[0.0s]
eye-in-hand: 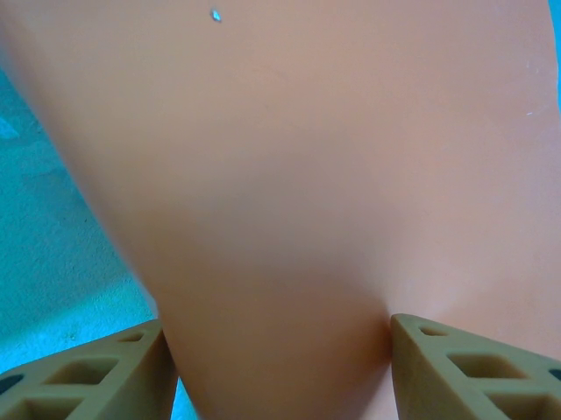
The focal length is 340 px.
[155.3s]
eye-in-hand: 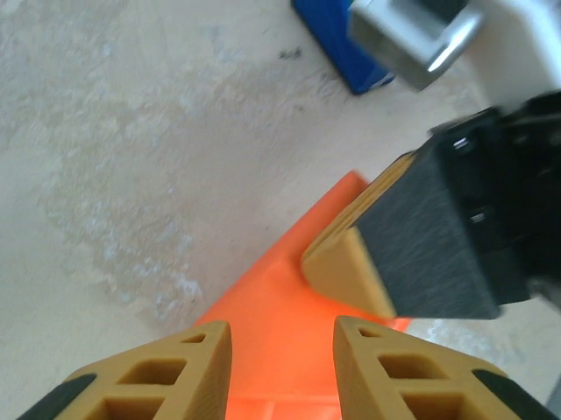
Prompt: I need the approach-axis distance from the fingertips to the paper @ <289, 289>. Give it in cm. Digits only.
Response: 5.1

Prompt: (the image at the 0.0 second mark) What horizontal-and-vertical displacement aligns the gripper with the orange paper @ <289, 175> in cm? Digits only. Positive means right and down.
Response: [+0.3, -3.9]

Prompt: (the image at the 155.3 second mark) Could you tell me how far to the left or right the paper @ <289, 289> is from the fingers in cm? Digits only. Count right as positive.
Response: +0.4

